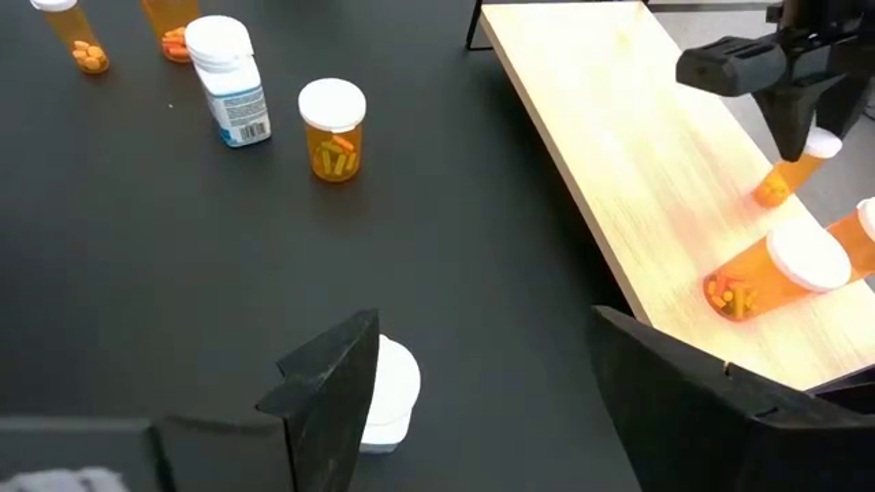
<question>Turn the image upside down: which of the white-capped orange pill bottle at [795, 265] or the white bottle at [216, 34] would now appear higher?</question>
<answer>The white-capped orange pill bottle</answer>
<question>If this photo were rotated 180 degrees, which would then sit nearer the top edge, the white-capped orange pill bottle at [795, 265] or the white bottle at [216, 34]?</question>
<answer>The white-capped orange pill bottle</answer>
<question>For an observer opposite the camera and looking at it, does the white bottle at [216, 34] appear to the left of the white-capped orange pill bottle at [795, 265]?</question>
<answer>No</answer>
